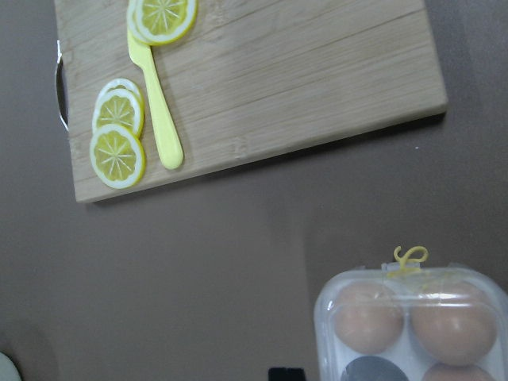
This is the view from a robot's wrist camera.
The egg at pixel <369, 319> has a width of 1.6 inches.
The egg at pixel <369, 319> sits 8.5 inches from the camera.
